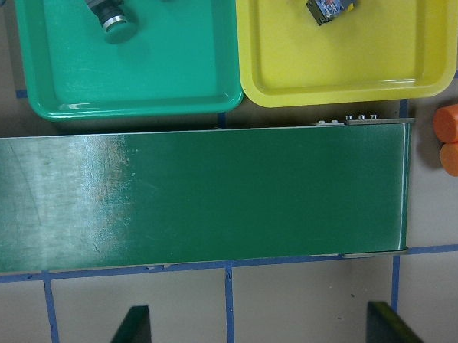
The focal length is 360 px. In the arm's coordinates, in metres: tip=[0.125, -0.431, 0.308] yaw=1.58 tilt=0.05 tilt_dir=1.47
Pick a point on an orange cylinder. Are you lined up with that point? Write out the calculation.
Orange cylinder: at (453, 120)
Going straight down, the gripper lands at: (229, 210)
Error right in the image ~ 0.280 m
Error up in the image ~ 0.097 m
Image right, in the arm's axes = (cos(yaw), sin(yaw)) = (cos(1.58), sin(1.58)) = (-0.009, 1.000)
Image up, in the arm's axes = (-sin(yaw), cos(yaw)) = (-1.000, -0.009)
Move = error right * image right + error up * image up = 0.280 * (-0.009, 1.000) + 0.097 * (-1.000, -0.009) = (-0.100, 0.279) m
Goal = tip + move = (0.125, -0.431) + (-0.100, 0.279) = (0.025, -0.152) m
Length of the move = sqrt((-0.100)**2 + 0.279**2) = 0.296 m
Lined up (within 0.02 m)? 0.296 >= 0.02, so no
